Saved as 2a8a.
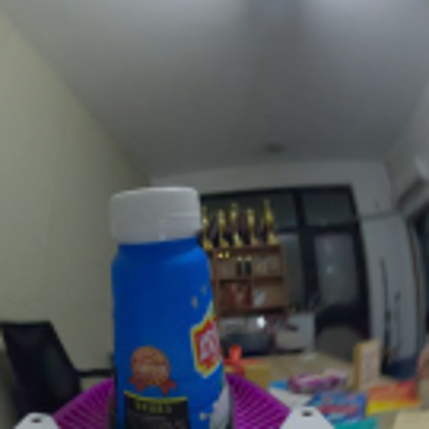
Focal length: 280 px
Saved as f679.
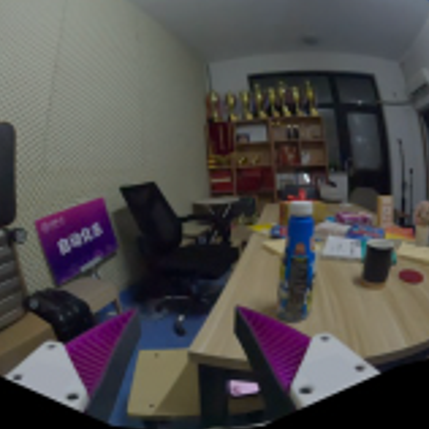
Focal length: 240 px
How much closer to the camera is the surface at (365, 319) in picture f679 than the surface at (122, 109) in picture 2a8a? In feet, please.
7.7ft
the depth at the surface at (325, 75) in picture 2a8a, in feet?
7.9ft
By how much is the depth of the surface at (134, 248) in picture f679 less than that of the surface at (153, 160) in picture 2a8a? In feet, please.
5.6ft
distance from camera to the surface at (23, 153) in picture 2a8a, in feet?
5.2ft
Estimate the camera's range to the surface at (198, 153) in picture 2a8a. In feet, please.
12.1ft
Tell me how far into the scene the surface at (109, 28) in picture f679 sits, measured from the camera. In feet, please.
4.8ft
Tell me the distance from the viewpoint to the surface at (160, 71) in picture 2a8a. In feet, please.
7.6ft
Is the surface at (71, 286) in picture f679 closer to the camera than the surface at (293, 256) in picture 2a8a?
yes
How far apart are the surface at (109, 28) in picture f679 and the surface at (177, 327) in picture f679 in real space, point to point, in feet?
8.4ft
